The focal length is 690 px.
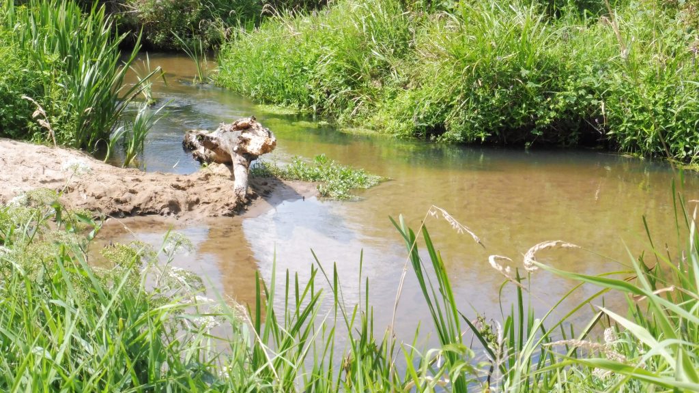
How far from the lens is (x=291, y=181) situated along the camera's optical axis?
7309 millimetres

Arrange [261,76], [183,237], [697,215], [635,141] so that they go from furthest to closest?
[261,76], [635,141], [697,215], [183,237]

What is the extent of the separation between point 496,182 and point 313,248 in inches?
116

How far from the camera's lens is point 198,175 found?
273 inches

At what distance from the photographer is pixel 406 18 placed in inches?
431

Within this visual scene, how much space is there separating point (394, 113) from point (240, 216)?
4338 mm

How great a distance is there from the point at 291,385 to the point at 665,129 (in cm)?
735

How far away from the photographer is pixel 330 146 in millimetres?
9273

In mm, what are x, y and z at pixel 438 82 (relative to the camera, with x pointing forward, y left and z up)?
(9328, -1199, 1529)

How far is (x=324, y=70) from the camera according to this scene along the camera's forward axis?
1093 cm

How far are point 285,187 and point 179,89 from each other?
687cm

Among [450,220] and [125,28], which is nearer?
[450,220]

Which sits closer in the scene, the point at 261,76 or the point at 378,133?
the point at 378,133

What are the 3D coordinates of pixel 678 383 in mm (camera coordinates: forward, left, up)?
(1249, -592, -336)

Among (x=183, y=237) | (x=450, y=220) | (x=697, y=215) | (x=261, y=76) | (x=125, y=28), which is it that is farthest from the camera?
(x=125, y=28)

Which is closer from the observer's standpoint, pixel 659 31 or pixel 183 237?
pixel 183 237

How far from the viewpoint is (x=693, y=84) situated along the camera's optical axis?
8.21 metres

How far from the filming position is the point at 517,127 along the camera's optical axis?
9.19 meters

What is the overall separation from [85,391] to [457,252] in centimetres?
381

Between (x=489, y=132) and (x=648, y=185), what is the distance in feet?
7.78

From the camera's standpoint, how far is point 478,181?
7.63 metres

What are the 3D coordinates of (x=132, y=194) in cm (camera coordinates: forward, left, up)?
(614, 192, 2)

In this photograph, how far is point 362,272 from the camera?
16.5 feet
